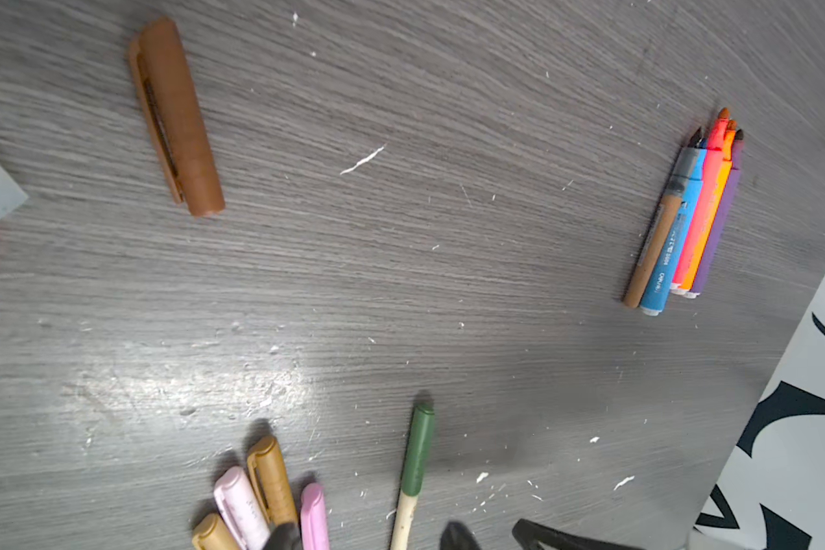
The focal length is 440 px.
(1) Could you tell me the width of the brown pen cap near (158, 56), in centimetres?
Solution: 1.9 centimetres
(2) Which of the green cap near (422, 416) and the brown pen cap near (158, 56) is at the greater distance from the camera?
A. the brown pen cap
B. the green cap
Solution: B
